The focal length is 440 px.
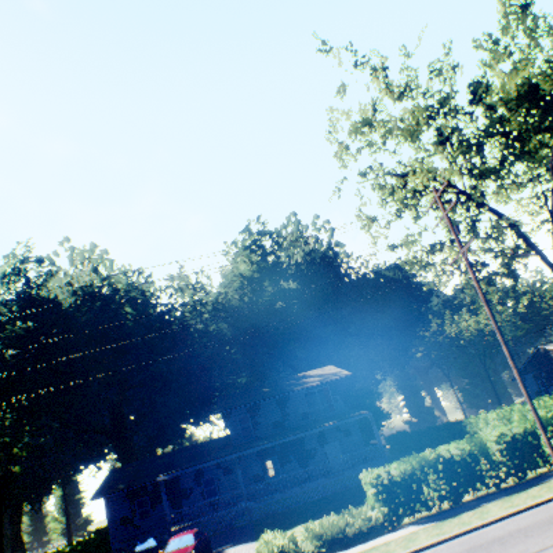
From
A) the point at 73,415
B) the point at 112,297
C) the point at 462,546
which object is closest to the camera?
the point at 462,546

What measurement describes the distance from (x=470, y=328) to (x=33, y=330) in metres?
60.5

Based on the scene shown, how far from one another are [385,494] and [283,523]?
14.0m

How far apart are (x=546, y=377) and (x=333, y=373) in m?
21.7

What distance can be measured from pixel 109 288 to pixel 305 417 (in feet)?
93.8

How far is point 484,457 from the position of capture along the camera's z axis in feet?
54.1

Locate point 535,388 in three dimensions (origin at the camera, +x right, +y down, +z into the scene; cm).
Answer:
(2663, 1160, 4252)

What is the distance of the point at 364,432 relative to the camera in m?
50.6

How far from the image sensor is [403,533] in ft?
46.8

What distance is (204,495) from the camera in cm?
3253

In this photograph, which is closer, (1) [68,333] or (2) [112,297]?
(1) [68,333]

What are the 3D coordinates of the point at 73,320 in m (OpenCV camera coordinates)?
(-22.05, 5.21, 49.83)

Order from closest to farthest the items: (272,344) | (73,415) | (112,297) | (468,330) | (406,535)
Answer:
(406,535) < (73,415) < (112,297) < (272,344) < (468,330)

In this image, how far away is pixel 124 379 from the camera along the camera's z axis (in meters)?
48.5

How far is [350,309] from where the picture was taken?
2461 inches

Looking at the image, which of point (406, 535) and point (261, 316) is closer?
point (406, 535)

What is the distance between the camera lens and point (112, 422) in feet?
165

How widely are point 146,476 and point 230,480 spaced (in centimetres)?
636

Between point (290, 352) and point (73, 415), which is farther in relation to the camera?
point (290, 352)

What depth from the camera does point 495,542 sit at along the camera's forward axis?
10581mm

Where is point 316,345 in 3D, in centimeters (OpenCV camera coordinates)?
(523, 913, 5562)

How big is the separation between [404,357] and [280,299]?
21880 millimetres

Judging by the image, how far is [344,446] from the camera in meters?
34.4
